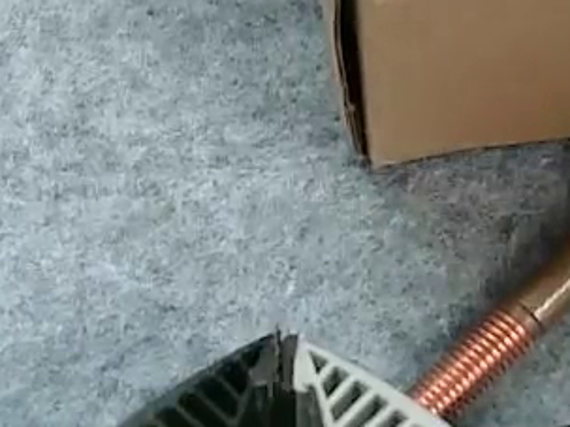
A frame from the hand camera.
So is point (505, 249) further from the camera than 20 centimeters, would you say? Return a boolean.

false

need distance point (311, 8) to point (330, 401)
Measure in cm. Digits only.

10

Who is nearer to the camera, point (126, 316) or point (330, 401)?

point (330, 401)

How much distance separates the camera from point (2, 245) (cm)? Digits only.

17

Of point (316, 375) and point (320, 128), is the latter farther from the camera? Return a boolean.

true

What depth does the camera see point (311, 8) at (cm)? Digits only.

18

